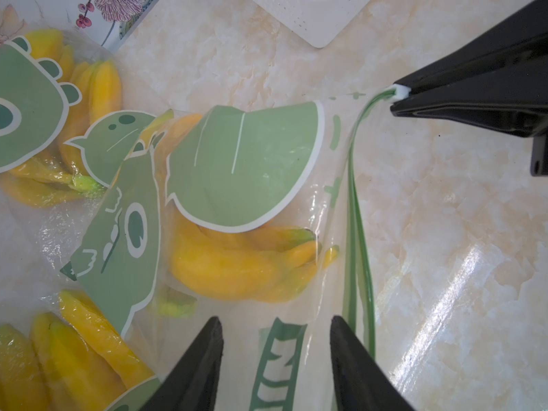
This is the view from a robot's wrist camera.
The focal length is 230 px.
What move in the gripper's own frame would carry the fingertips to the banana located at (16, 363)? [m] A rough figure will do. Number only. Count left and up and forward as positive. [0.25, -0.14, 0.07]
